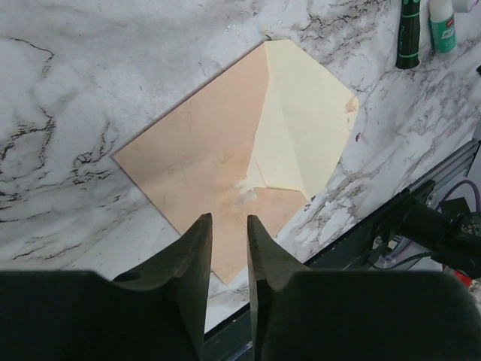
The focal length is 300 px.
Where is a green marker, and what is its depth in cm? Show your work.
Pixel: (409, 26)
Opposite edges: (398, 34), (418, 34)
Apparent size = 418 - 398 = 20 px
Physical size ≈ 1.7 cm
Depth = focal length × physical size / apparent size = 300 × 1.7 / 20 = 25.5 cm
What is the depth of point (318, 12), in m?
0.199
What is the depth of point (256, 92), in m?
0.194
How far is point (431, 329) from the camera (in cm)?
2.9
